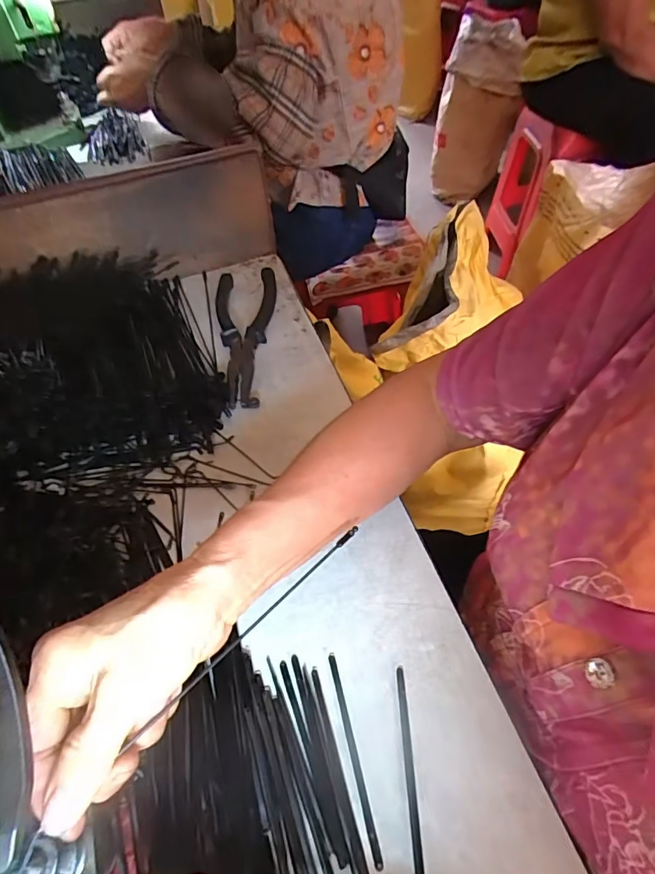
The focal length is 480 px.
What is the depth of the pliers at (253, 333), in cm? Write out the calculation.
Opposite edges: (230, 274), (230, 408)
True size across the view ≈ 13.2 cm
Size in pixels = 408 − 274 = 134 px
Depth = focal length × true size / size in pixels = 480 × 13.2 / 134 = 47.3 cm
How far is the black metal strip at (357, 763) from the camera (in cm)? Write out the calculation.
Opposite edges: (330, 653), (380, 871)
True size across the view ≈ 12.4 cm
Size in pixels = √((380 − 330)² + (871 − 653)²) = 224 px
Depth = focal length × true size / size in pixels = 480 × 12.4 / 224 = 26.6 cm
